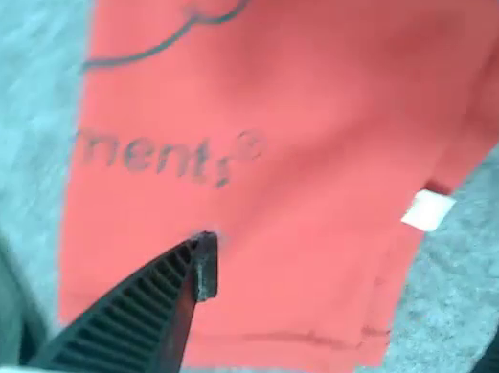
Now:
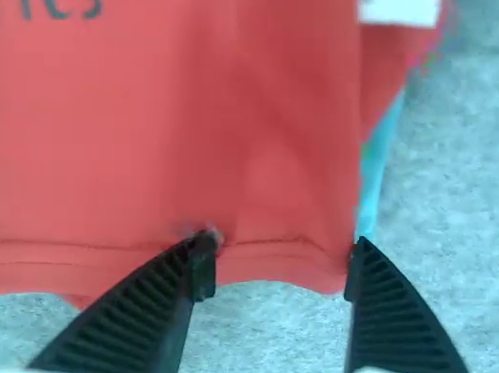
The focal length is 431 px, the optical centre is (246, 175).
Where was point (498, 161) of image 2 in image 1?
out of view
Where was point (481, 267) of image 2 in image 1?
out of view
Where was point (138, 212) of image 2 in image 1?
out of view
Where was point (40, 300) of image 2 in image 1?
out of view
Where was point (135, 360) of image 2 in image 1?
on the gripper
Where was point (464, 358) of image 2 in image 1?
out of view
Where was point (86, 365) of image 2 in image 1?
on the gripper
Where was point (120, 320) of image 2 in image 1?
on the gripper
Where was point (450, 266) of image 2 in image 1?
out of view
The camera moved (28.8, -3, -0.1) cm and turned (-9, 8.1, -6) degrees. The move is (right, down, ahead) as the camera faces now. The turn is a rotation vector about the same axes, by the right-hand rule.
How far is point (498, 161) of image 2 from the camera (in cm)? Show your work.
Match in image 1: out of view, so can't triangulate
Depth ~ 15.9 cm
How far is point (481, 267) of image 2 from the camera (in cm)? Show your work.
Match in image 1: out of view, so can't triangulate
Depth ~ 18.1 cm
